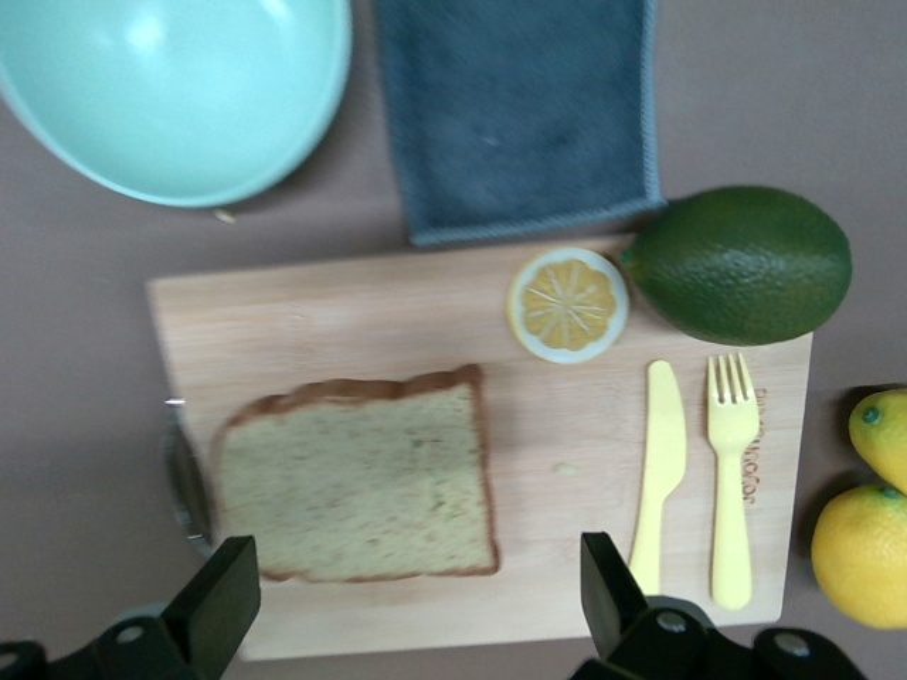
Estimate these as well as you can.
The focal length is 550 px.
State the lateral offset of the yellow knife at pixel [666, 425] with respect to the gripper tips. right: 12.3 cm
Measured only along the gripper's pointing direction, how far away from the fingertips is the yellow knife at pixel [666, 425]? 12.5 cm
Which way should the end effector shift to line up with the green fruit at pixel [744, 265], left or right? right
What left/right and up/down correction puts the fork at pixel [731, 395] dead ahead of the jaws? right: 15.3 cm, up: 1.8 cm
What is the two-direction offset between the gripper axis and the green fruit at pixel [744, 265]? right: 12.0 cm, up: 8.3 cm
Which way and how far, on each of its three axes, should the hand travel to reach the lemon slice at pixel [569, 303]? right: 6.7 cm, up: 6.6 cm, forward: 11.2 cm
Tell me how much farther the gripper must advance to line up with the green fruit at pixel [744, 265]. 5.1 cm
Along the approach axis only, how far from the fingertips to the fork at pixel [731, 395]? 11.8 cm
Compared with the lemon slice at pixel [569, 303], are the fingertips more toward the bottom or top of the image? bottom
